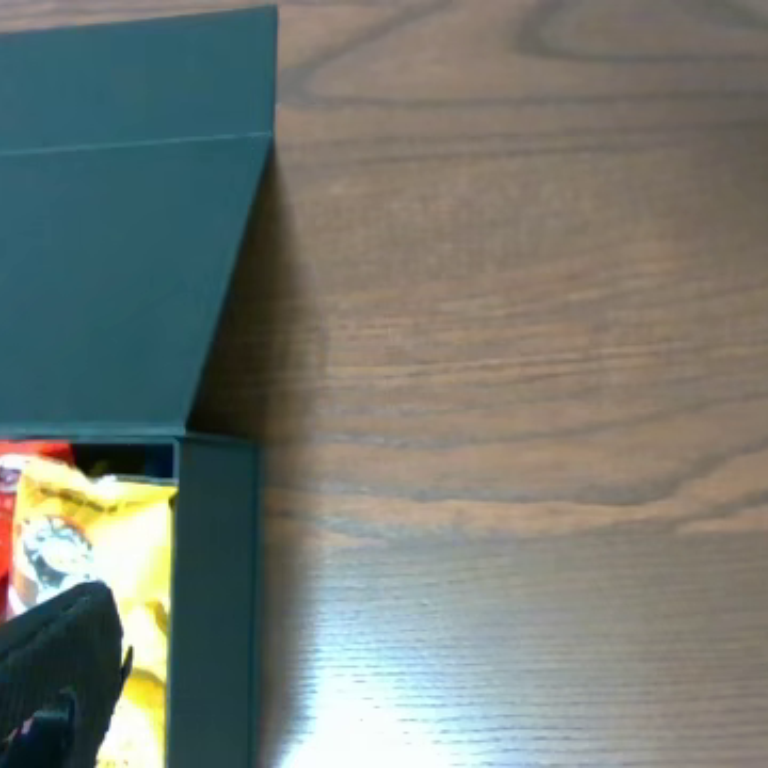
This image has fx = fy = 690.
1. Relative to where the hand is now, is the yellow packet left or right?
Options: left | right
left
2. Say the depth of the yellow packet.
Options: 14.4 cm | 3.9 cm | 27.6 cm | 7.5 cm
27.6 cm
